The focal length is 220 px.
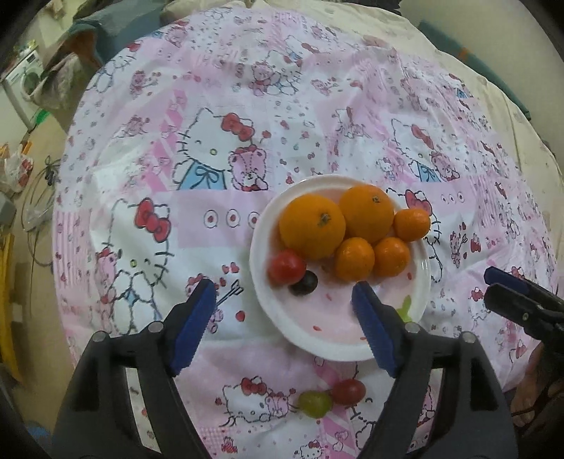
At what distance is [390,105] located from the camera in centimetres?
34.1

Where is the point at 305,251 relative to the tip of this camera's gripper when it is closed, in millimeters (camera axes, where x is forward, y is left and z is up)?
(61, -20, 13)

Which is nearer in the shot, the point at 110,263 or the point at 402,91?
the point at 110,263

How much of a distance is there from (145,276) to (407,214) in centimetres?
26.8

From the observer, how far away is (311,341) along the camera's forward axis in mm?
164

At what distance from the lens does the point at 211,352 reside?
0.16 metres

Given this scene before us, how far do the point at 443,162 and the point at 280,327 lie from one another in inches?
14.26

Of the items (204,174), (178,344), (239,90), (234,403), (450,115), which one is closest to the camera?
(178,344)

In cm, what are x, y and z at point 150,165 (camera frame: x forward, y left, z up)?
(20.2, 14.8, 6.7)

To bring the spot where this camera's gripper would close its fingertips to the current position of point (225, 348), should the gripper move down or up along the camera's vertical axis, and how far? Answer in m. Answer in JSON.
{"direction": "down", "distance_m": 0.072}

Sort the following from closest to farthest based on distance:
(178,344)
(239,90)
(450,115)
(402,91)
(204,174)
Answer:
(178,344) → (204,174) → (239,90) → (402,91) → (450,115)

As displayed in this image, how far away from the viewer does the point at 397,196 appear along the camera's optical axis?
0.26m

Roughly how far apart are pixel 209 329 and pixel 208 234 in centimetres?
8.8

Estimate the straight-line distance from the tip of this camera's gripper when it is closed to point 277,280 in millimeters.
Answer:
52

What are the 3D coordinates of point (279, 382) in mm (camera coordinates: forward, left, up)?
(162, 4, -143)

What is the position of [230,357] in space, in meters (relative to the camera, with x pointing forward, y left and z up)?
(0.162, 0.047, -0.115)

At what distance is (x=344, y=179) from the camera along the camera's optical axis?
244 millimetres

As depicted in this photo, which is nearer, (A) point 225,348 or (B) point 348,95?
(A) point 225,348

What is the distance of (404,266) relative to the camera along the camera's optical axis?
199mm

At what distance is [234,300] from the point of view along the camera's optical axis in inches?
7.19

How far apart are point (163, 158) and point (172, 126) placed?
5.6 cm

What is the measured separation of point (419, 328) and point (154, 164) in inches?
10.47

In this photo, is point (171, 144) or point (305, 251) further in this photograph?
point (171, 144)

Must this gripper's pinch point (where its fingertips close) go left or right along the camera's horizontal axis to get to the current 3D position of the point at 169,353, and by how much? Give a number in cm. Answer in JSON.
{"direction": "left", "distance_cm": 4.0}

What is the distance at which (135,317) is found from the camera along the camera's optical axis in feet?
0.48

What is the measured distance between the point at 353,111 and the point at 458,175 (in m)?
0.21

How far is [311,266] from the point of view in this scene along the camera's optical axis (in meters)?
0.22
